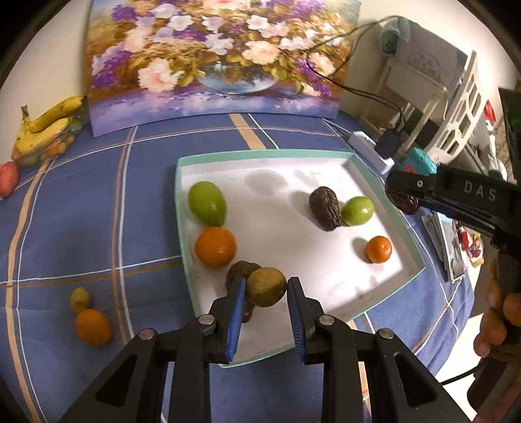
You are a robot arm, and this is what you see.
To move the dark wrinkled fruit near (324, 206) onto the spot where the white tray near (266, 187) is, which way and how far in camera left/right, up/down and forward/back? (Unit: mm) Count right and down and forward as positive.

[-69, -28, 31]

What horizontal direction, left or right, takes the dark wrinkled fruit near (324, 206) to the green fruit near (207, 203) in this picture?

left

